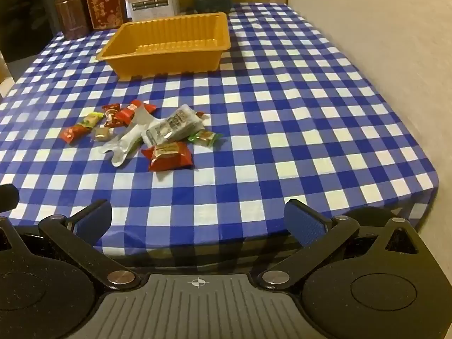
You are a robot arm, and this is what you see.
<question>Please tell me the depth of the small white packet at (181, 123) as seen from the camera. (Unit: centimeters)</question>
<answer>37.4 cm</answer>
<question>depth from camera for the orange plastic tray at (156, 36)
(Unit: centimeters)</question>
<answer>64.2 cm</answer>
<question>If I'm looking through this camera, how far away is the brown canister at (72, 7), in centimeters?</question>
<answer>69.2 cm</answer>
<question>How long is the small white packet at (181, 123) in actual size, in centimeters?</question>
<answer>8.4 cm</answer>
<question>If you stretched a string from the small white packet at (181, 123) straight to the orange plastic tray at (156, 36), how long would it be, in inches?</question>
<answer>14.6 in</answer>
